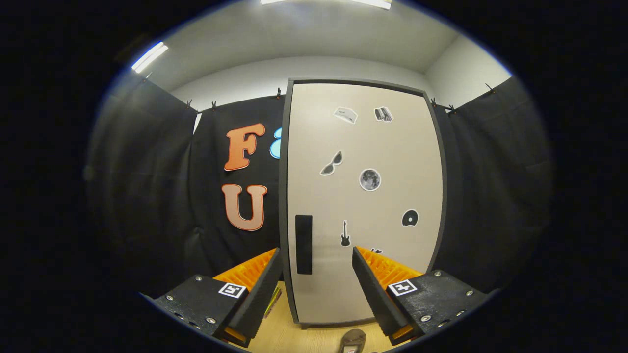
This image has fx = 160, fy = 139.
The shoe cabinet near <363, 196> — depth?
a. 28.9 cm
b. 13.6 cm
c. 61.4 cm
a
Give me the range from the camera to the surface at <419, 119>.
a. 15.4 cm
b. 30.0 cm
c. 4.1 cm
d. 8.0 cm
b
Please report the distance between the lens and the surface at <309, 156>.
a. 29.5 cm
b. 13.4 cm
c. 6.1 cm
a
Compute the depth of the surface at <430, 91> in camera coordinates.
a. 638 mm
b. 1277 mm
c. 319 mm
b
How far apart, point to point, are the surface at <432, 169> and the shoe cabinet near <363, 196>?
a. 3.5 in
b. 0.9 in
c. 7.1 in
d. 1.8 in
c
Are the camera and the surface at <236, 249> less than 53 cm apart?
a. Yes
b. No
b
